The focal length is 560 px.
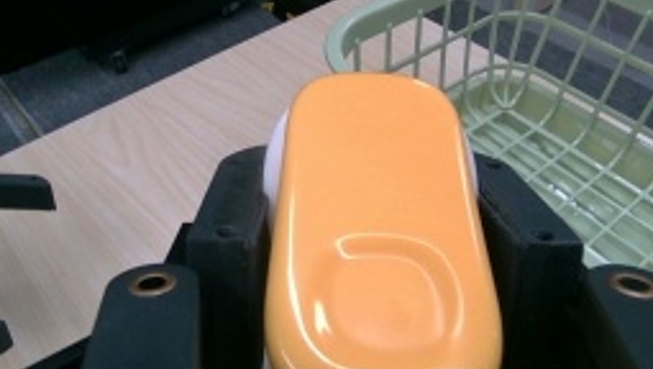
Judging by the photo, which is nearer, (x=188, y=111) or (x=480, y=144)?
(x=480, y=144)

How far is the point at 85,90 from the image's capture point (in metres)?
1.451

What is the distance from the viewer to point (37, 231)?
1.327 ft

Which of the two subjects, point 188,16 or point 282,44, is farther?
point 188,16

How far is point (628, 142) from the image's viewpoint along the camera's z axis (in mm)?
403

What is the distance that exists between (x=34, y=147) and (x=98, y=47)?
3.611 ft

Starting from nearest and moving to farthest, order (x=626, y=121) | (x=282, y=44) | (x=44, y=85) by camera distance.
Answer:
(x=626, y=121), (x=282, y=44), (x=44, y=85)

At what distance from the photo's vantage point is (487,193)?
0.082 metres

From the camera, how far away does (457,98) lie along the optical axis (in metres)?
0.436

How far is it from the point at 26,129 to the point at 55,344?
1.176m

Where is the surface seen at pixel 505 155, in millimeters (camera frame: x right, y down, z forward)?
(134, -23, 422)

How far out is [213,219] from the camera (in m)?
0.074

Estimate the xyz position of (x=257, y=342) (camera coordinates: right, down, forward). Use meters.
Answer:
(-0.009, 0.020, 0.071)

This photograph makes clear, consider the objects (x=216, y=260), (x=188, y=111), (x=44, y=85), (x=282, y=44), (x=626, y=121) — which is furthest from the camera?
(x=44, y=85)

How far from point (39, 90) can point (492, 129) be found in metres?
1.362

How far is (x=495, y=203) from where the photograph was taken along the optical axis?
79 millimetres

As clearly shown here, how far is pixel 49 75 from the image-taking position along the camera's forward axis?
4.880 feet

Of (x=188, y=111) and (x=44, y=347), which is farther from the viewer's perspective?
(x=188, y=111)

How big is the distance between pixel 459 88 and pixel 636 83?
4.381 feet

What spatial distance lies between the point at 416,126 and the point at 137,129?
0.434 m

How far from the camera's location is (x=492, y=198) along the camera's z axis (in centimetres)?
8.1

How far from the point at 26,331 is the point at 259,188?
339 millimetres

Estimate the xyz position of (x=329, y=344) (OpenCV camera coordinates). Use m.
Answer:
(0.000, 0.017, 0.061)
